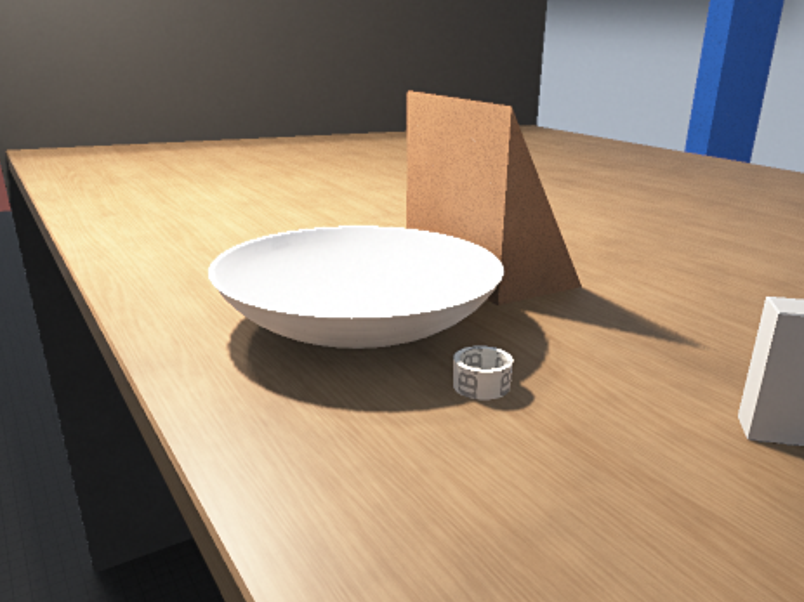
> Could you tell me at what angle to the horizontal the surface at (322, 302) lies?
2°.
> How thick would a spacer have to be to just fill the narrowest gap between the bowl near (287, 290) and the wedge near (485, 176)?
0.6 centimeters.
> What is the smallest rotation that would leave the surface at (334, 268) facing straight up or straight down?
37°.
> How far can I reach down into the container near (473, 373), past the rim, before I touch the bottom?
1.3 centimeters.
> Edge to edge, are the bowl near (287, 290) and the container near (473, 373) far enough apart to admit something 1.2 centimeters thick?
Yes.
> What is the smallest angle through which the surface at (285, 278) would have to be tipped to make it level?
37°.
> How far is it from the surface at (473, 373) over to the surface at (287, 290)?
18.3 centimeters.
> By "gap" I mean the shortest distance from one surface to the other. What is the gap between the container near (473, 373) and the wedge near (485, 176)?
11.0 centimeters.
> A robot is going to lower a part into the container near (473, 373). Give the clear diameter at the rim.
2.6 centimeters.
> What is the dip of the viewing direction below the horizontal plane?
21°.
